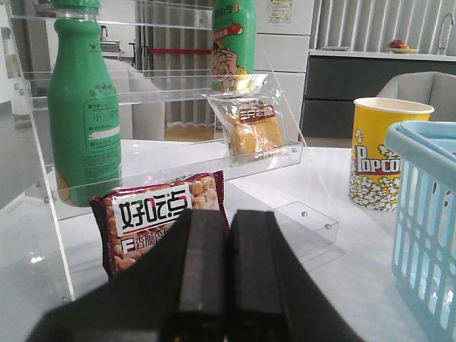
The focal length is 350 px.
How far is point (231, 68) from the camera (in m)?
0.513
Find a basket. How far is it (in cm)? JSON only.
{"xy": [427, 229], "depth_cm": 33.9}
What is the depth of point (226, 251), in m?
0.092
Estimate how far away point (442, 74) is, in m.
1.587
